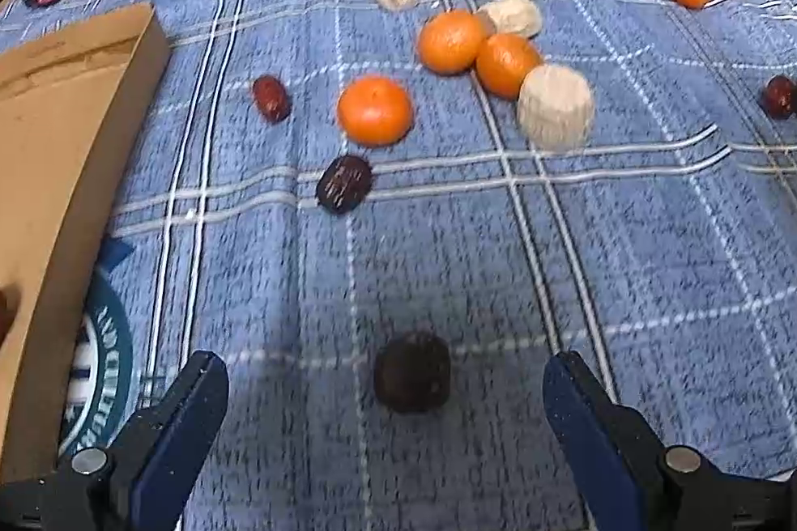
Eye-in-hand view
the dark date at pixel x=411, y=372 width across (cm):
2.4
the blue plaid tablecloth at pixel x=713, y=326/the small red date at pixel x=778, y=95 farther from lens:
small red date
the dark date at pixel x=411, y=372 observed depth (cm):
14.6
nearer to lens (the biggest chunk / the cardboard tray):
biggest chunk
